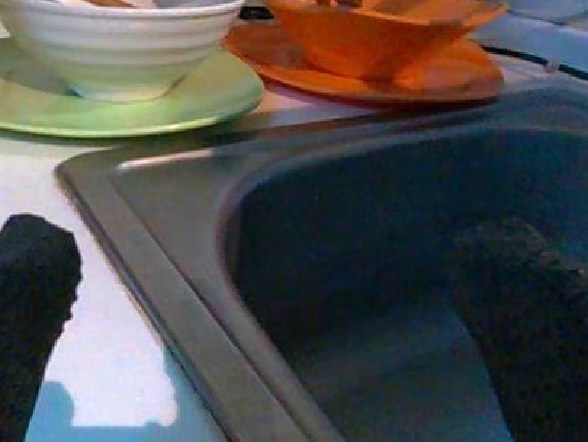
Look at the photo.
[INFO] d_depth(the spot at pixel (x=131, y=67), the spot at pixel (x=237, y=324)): 12.9 cm
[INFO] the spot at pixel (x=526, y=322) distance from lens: 8.6 cm
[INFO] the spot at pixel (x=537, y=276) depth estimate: 8.3 cm
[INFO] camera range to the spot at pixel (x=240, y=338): 19.9 cm
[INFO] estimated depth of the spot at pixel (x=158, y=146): 31.4 cm
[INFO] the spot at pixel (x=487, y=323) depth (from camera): 9.5 cm
